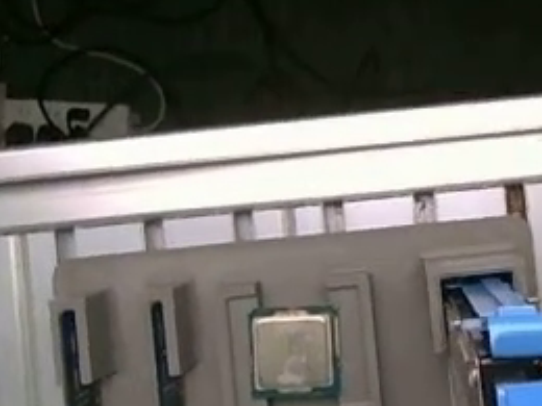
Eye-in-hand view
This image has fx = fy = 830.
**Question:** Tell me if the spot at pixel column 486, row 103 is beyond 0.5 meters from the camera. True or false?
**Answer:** false

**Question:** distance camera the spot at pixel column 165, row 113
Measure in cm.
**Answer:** about 123.1 centimeters

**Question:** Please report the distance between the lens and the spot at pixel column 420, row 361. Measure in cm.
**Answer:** about 34.9 centimeters

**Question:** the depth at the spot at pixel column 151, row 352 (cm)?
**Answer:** about 34.1 centimeters

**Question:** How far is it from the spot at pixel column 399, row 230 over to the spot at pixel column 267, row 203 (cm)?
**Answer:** about 5.9 centimeters

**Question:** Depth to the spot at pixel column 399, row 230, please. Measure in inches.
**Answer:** about 13.9 inches

